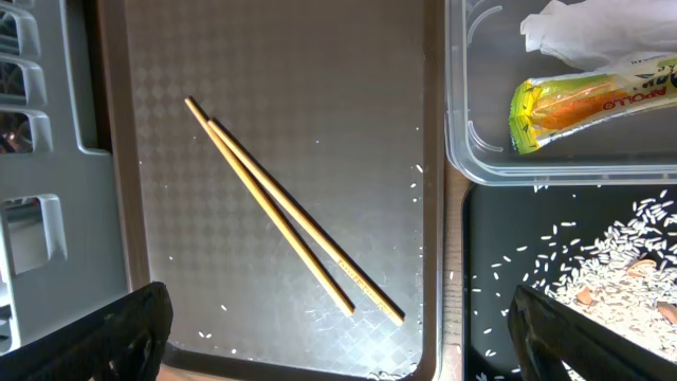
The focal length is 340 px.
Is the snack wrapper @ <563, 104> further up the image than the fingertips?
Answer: yes
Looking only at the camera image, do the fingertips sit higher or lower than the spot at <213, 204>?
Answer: lower
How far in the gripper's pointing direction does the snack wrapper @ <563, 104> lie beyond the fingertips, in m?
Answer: approximately 0.150 metres
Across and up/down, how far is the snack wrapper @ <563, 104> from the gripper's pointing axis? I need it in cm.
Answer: 14.5 centimetres right, then 3.0 centimetres up
